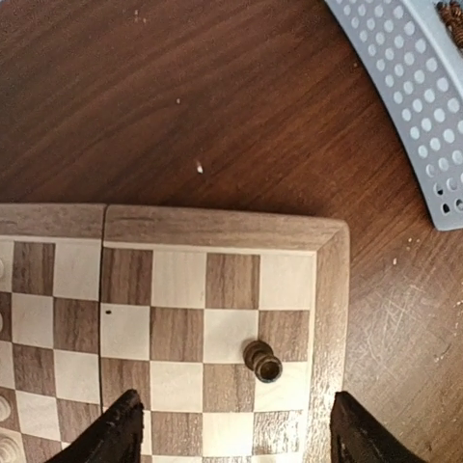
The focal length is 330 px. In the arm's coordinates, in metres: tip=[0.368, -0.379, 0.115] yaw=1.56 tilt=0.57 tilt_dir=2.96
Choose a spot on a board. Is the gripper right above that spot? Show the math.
Board: pixel (147, 299)
Where the gripper would land: (221, 356)
Error right in the picture ≈ -0.040 m
Error up in the picture ≈ 0.032 m
Picture right, in the arm's axes = (cos(yaw), sin(yaw)) = (cos(1.56), sin(1.56)) = (0.011, 1.000)
Picture up, in the arm's axes = (-sin(yaw), cos(yaw)) = (-1.000, 0.011)
Move = error right × picture right + error up × picture up = -0.040 × (0.011, 1.000) + 0.032 × (-1.000, 0.011) = (-0.032, -0.040) m
Target = tip + move = (0.368, -0.379) + (-0.032, -0.040) = (0.336, -0.419) m
Length of the move = √((-0.032)² + (-0.040)²) = 0.051 m
Lined up (within 0.02 m)? 0.051 ≥ 0.02, so no
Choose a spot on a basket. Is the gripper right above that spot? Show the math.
Basket: pixel (448, 110)
Where the gripper would land: (221, 356)
Error right in the picture ≈ 0.136 m
Error up in the picture ≈ 0.142 m
Picture right, in the arm's axes = (cos(yaw), sin(yaw)) = (cos(1.56), sin(1.56)) = (0.011, 1.000)
Picture up, in the arm's axes = (-sin(yaw), cos(yaw)) = (-1.000, 0.011)
Move = error right × picture right + error up × picture up = 0.136 × (0.011, 1.000) + 0.142 × (-1.000, 0.011) = (-0.141, 0.138) m
Target = tip + move = (0.368, -0.379) + (-0.141, 0.138) = (0.227, -0.241) m
Length of the move = √((-0.141)² + 0.138²) = 0.197 m
Lined up (within 0.02 m)? 0.197 ≥ 0.02, so no
